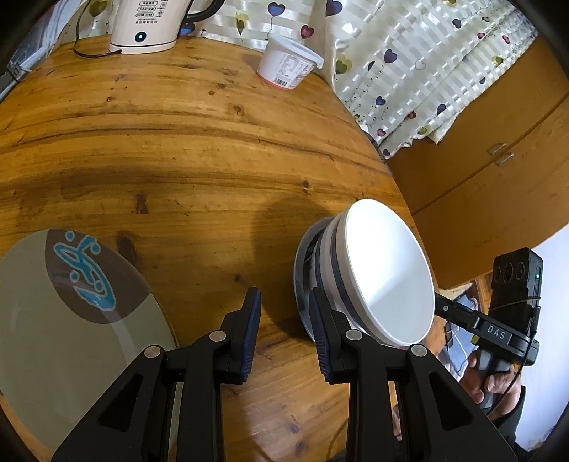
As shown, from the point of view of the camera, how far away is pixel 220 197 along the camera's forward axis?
183 millimetres

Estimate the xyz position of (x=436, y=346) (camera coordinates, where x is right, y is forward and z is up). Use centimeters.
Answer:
(25.2, 26.2, -17.7)

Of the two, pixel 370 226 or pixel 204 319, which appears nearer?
pixel 204 319

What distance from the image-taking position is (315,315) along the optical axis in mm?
100

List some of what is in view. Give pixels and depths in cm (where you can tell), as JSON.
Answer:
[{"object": "wooden counter", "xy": [195, 149], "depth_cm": 19.0}, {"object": "large patterned plate", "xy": [71, 320]}]

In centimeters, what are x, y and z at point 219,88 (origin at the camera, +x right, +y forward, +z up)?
(-9.3, 25.5, 21.9)

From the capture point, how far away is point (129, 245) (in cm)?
12.8

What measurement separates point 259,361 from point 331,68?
2.179 ft

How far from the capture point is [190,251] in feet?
0.495

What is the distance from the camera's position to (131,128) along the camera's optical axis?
0.160 meters

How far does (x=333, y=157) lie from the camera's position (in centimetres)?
30.9

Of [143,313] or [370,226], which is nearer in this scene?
[143,313]

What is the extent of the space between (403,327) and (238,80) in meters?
0.399

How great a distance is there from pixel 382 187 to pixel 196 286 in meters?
0.344

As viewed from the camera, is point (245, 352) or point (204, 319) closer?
point (245, 352)

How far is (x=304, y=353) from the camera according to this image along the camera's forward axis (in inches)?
6.33

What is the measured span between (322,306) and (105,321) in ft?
0.382

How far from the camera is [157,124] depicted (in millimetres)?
179
